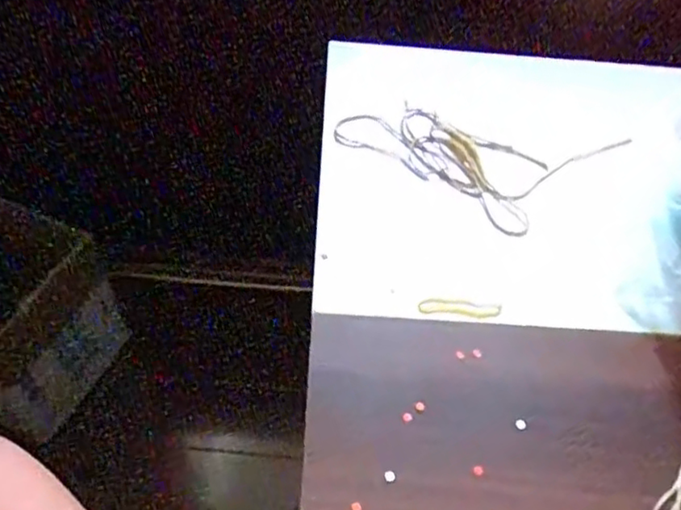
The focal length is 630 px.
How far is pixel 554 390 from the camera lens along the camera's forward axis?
0.383 meters

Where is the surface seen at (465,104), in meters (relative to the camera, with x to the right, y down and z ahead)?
(0.130, -0.156, 0.650)

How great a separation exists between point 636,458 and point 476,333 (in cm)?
11.4

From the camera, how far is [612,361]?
0.398 metres

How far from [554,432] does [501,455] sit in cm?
3.7

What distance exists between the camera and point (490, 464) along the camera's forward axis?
0.352 meters

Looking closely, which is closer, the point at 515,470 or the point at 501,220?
the point at 515,470

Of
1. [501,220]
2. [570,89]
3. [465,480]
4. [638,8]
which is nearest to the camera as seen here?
[465,480]

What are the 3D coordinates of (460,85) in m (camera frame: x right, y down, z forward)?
(0.120, -0.170, 0.630)

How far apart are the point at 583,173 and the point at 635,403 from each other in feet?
0.656

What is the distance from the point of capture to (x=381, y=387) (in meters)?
0.375

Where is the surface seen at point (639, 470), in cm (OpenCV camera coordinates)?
(16.9, 12.1, 35.5)

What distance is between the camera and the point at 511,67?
632mm

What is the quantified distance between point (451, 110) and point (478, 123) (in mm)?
43

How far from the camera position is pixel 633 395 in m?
0.384

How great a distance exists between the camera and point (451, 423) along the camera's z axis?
0.365m

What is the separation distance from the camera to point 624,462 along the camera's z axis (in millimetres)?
357

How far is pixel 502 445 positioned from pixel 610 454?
6.2cm

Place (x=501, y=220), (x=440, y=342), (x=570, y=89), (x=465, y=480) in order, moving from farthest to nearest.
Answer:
1. (x=570, y=89)
2. (x=501, y=220)
3. (x=440, y=342)
4. (x=465, y=480)

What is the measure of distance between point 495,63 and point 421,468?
429 millimetres

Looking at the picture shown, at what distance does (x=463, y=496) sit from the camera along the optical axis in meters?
0.341

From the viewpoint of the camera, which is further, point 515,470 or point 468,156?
point 468,156
